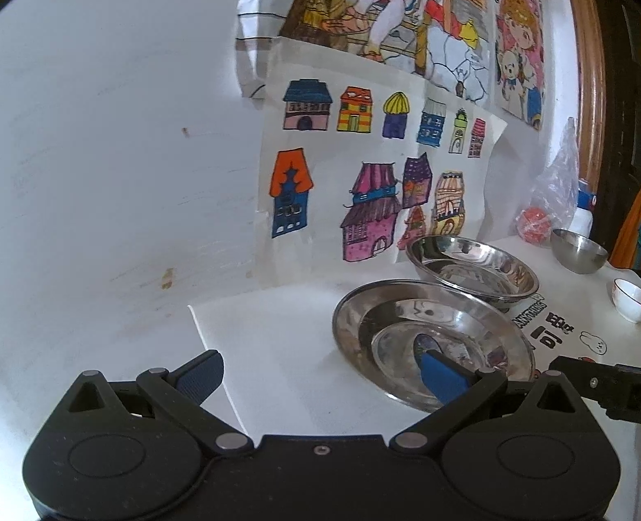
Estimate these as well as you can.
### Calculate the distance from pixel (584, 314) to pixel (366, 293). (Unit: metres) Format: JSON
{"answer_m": 0.304}

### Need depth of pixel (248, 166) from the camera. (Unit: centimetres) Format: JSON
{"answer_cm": 24.3}

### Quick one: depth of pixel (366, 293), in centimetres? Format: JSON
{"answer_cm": 24.6}

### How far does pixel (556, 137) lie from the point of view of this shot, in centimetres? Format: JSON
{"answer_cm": 53.8}

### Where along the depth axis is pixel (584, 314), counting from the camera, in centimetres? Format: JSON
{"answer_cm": 27.8}

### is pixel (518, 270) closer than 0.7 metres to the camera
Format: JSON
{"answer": true}

